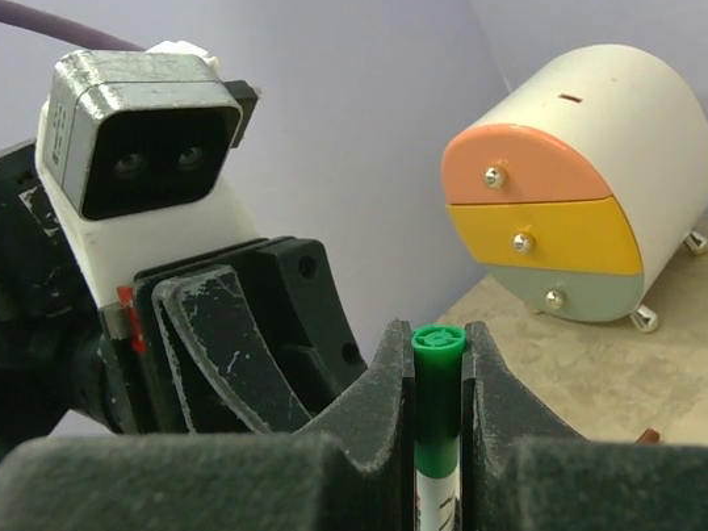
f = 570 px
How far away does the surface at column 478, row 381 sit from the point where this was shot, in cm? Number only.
9.7
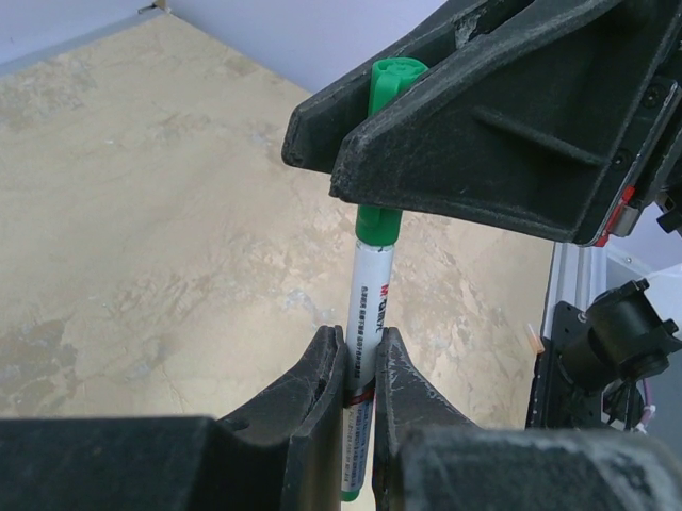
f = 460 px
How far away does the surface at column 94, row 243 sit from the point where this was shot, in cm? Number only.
46.2
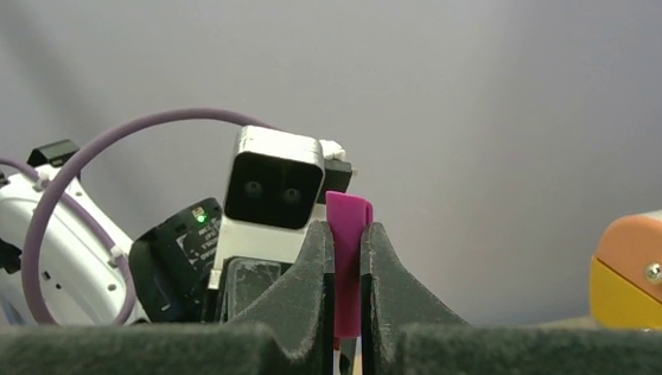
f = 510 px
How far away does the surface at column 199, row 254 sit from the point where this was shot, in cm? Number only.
30.1
